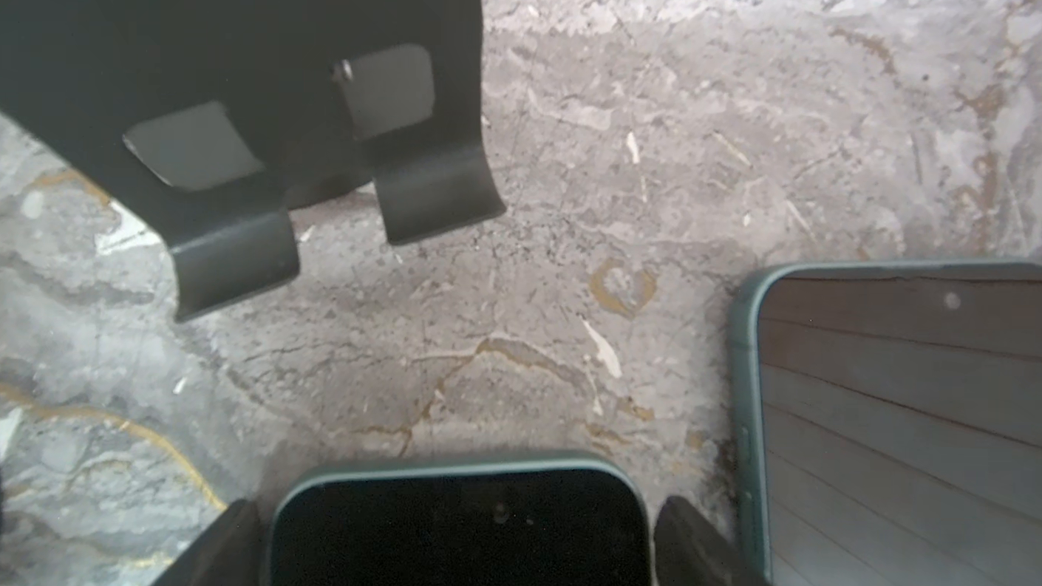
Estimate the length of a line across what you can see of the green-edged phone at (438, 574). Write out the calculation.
Real size: about 7.1 cm
Edges: (264, 574), (651, 574)
Size in pixels = 651 - 264 = 387 px
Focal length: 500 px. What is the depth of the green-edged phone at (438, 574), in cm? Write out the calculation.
Depth = focal length * real size / size in pixels = 500 * 7.1 / 387 = 9.2 cm
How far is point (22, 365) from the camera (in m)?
0.099
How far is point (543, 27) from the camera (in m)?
0.112
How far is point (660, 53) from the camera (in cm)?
11.3
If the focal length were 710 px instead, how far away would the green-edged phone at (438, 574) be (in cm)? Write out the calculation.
Depth = focal length * real size / size in pixels = 710 * 7.1 / 387 = 13.0 cm
